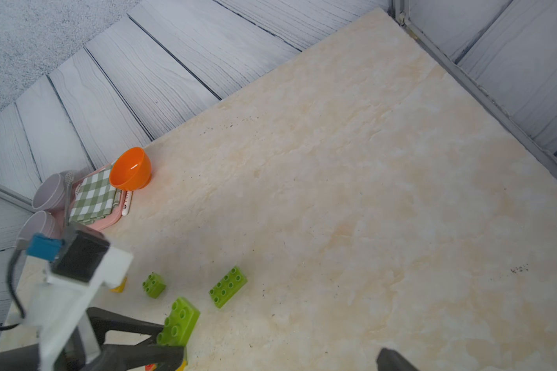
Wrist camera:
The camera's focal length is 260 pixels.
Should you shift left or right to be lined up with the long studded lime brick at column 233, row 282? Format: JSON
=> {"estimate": "left"}
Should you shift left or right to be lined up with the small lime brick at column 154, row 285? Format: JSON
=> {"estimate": "left"}
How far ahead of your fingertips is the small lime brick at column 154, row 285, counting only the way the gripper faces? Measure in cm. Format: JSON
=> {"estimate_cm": 30.8}
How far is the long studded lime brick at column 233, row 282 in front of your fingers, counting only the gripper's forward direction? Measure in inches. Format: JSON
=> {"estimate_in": 10.3}
